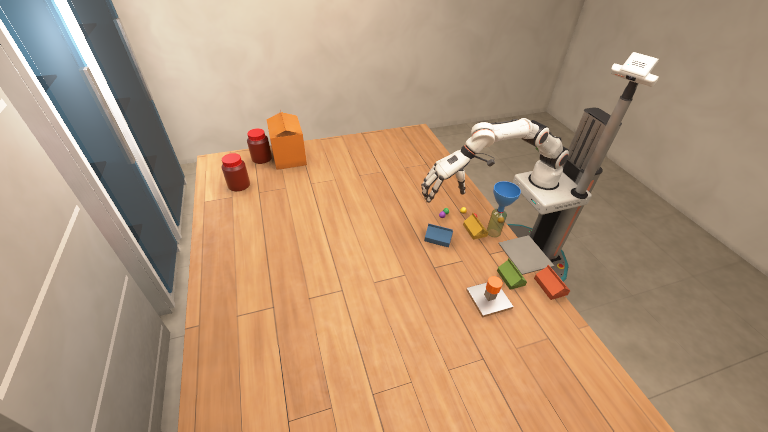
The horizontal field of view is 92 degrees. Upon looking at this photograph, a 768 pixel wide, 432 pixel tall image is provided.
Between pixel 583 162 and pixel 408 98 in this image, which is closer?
pixel 583 162

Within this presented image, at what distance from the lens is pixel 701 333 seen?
2.47m

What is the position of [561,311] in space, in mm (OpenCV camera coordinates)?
(721, 388, 1512)

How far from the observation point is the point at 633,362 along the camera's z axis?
2.31m

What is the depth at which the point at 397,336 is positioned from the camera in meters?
1.41

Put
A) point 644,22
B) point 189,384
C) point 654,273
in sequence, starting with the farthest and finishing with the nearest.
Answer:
point 644,22, point 654,273, point 189,384

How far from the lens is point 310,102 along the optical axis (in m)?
3.71

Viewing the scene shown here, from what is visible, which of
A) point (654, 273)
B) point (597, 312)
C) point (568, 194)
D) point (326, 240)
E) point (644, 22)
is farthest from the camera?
point (644, 22)

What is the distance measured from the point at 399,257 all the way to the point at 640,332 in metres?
1.89

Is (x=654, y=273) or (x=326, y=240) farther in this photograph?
(x=654, y=273)

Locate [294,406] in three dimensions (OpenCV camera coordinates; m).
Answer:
(-0.293, 0.623, 1.217)

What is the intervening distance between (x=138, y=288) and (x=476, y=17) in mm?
3642

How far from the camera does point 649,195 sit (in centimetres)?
354.5

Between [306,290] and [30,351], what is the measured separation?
2.906ft

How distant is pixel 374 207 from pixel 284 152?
2.047ft

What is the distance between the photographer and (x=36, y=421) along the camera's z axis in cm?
114.2

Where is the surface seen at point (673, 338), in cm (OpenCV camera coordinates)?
(189.6, 80.2, 243.8)

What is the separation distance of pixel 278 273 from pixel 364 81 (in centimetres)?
267.1

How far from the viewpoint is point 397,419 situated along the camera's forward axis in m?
1.20

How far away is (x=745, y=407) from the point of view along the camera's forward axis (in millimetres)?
2128

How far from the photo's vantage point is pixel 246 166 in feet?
7.18

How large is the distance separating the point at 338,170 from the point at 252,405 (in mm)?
1321

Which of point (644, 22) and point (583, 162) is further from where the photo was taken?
point (644, 22)
